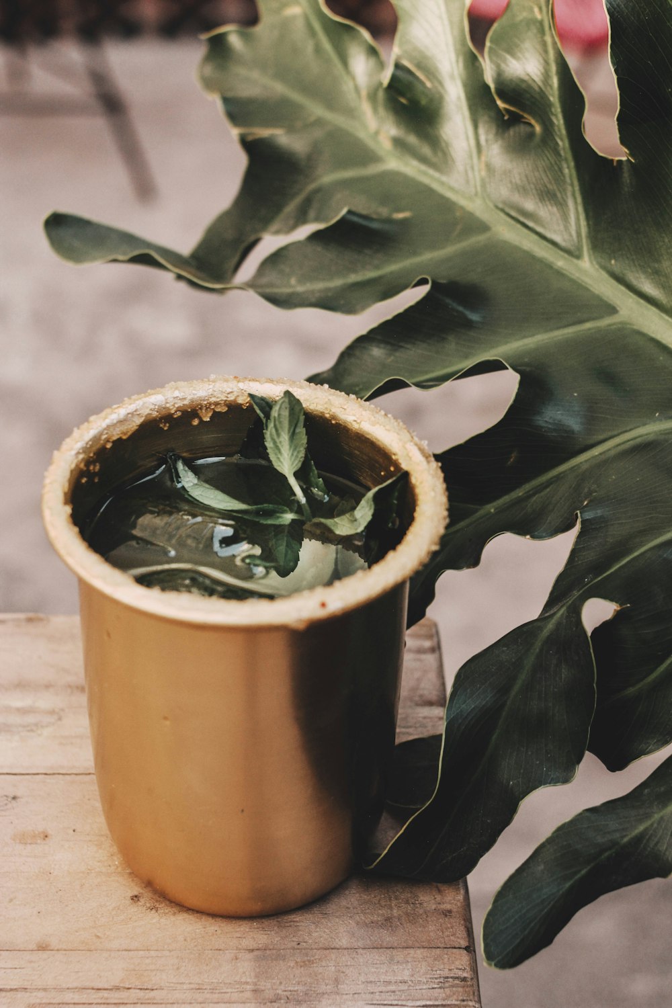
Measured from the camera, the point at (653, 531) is 35.1 cm away.
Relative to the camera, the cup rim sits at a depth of 28.9 cm.
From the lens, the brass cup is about 30.1 cm away.
